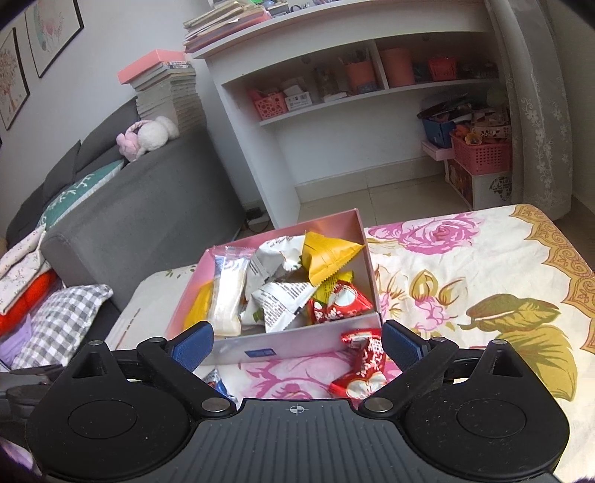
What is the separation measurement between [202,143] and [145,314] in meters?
0.794

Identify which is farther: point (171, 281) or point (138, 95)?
point (138, 95)

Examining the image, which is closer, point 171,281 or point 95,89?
point 171,281

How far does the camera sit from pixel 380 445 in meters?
0.042

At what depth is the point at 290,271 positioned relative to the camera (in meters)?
0.311

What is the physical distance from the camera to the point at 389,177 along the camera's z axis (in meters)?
1.179

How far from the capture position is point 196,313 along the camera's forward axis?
0.322 m

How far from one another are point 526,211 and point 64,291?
92.4 centimetres

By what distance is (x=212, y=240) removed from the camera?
977 mm

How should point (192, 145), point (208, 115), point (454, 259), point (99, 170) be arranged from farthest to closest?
point (208, 115) > point (192, 145) > point (99, 170) > point (454, 259)

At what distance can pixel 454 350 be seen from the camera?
78 millimetres

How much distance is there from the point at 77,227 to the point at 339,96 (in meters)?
0.891

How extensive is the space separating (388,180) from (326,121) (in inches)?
15.20

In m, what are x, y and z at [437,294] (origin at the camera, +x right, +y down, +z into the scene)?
(0.153, 0.041, 0.276)

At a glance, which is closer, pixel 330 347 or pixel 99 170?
pixel 330 347

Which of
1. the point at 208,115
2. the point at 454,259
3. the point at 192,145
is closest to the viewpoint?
the point at 454,259

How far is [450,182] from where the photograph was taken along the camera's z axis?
1.033 meters

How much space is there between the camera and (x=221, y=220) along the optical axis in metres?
1.054

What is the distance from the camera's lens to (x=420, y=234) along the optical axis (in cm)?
36.1

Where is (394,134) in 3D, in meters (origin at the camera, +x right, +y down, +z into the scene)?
(0.414, -0.528, 1.066)

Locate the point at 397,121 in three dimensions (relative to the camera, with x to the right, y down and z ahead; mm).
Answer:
(421, -576, 1024)

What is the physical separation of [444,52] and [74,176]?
174.5cm

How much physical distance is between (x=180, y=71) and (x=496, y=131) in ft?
3.617
